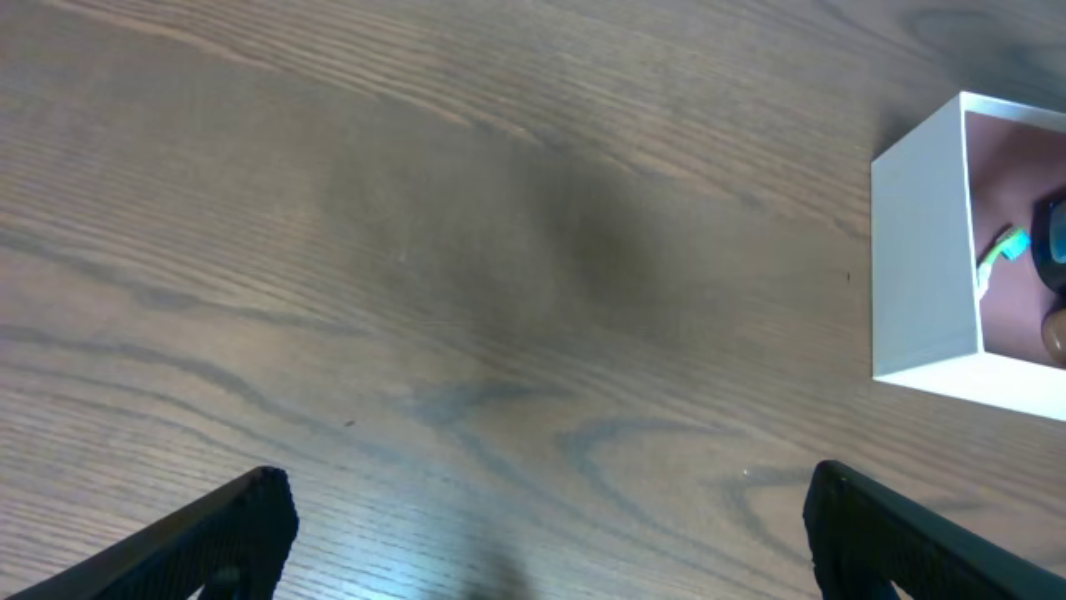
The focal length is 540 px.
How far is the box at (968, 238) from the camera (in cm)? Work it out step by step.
Real size ≈ 21.4 cm
Edge pixels: (968, 94), (968, 399)
Size in the image = 399 - 94 = 305 px
Depth = focal length * real size / size in the image = 540 * 21.4 / 305 = 37.9 cm
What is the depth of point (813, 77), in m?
0.47
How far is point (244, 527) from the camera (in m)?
0.08
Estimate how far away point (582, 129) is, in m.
0.43
